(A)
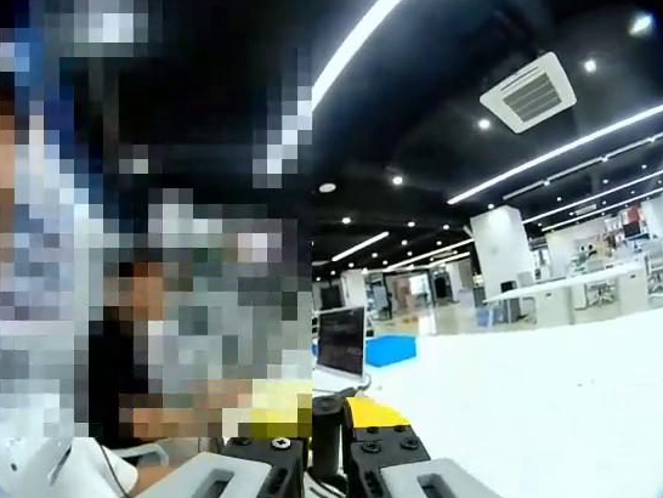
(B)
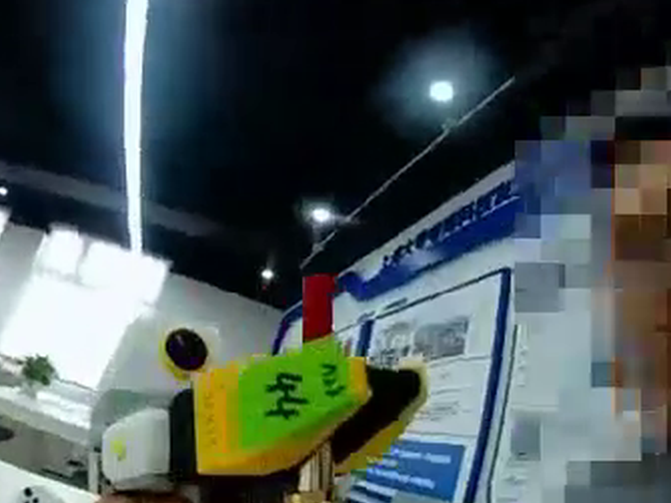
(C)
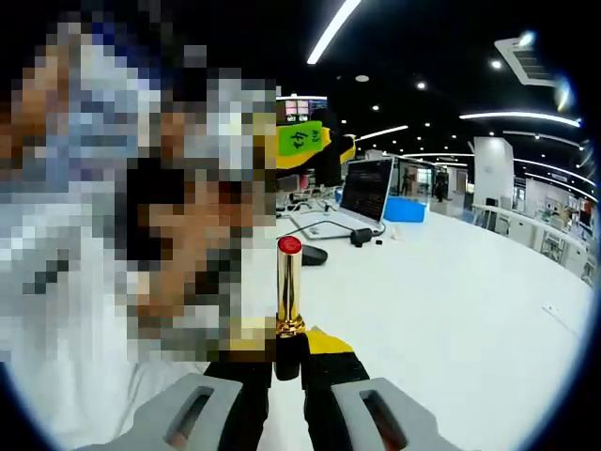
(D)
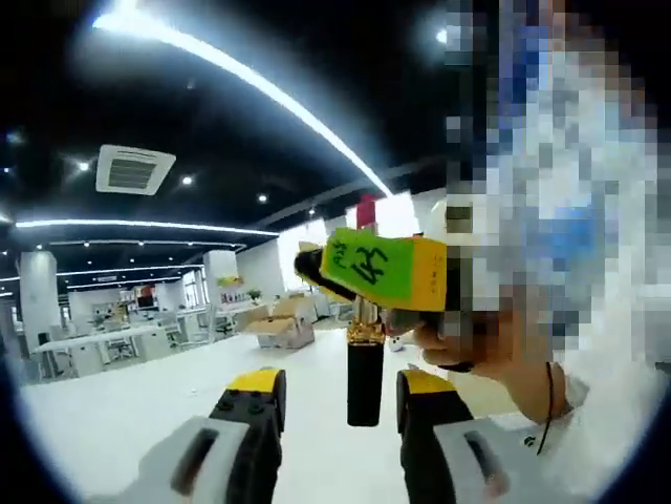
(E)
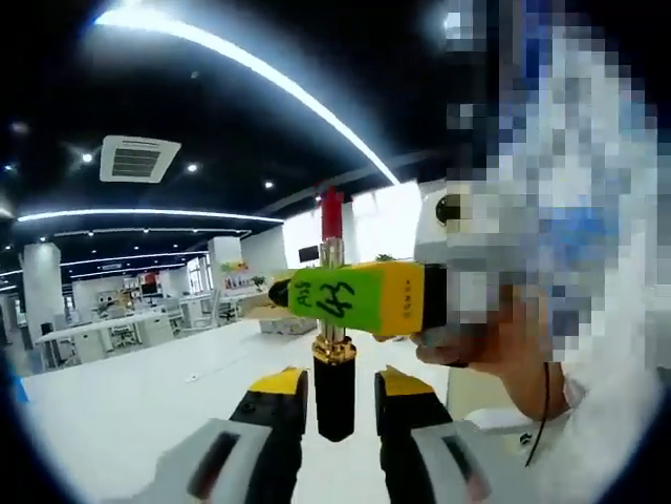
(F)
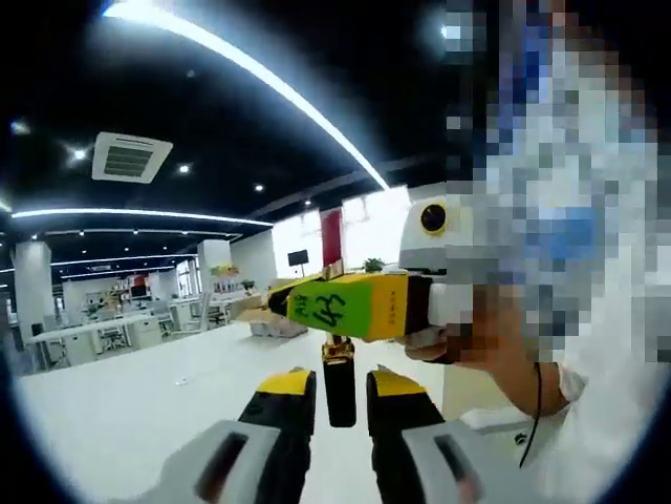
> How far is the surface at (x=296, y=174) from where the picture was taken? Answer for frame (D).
3.57 m.
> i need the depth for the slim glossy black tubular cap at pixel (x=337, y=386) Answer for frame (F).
0.10 m.
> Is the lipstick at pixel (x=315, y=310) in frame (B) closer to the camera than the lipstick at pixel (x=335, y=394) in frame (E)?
No.
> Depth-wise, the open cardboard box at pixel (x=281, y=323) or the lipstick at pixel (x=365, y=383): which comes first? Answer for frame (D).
The lipstick.
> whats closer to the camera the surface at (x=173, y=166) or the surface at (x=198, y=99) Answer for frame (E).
The surface at (x=198, y=99).
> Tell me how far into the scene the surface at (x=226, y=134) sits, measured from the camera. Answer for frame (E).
2.28 m.
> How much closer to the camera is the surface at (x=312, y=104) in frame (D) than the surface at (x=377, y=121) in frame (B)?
0.78 m.
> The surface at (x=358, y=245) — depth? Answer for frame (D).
0.07 m.
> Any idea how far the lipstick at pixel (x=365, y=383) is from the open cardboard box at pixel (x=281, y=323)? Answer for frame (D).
0.77 m.
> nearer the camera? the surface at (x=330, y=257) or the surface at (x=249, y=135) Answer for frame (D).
The surface at (x=330, y=257).
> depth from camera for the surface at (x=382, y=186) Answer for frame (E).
4.91 m.
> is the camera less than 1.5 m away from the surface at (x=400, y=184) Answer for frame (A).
No.
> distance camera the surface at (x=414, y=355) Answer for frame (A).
0.98 m.
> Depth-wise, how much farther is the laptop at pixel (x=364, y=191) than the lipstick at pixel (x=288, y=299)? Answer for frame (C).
0.61 m.
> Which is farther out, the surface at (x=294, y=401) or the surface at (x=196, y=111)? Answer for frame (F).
The surface at (x=196, y=111).
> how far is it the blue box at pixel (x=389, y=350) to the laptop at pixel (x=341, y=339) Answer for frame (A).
0.26 m.
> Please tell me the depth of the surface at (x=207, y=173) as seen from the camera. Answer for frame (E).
3.00 m.
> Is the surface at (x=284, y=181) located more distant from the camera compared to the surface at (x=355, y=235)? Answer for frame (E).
No.
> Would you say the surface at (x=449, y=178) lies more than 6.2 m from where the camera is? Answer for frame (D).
No.
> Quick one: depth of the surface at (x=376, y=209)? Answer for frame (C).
0.61 m.
